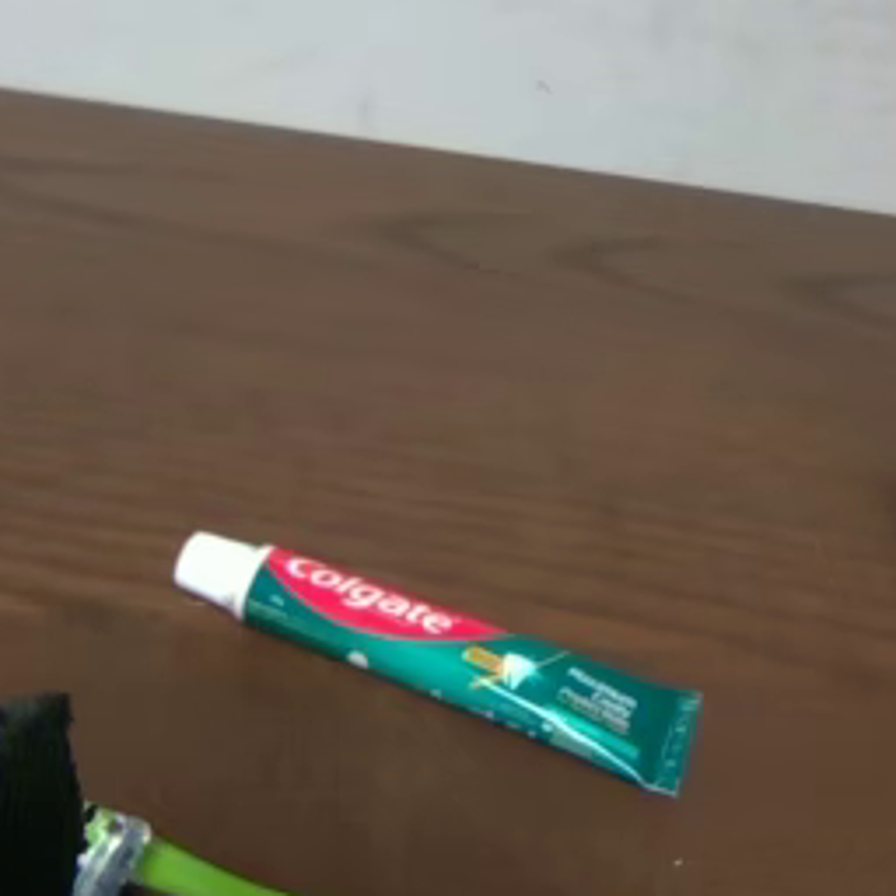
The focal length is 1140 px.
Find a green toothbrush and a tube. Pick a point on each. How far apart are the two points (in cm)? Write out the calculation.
Green toothbrush: at (215, 894), depth ~ 24.1 cm
Tube: at (610, 719), depth ~ 29.6 cm
Gap in the image plane ~ 8.7 cm
Depth gap = 29.6 - 24.1 = 5.5 cm
Total distance = sqrt(gap in the image plane**2 + depth gap**2) = sqrt(8.7**2 + 5.5**2) = 10.3 cm
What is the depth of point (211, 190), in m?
0.524
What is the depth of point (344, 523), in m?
0.356
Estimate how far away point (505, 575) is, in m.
0.349
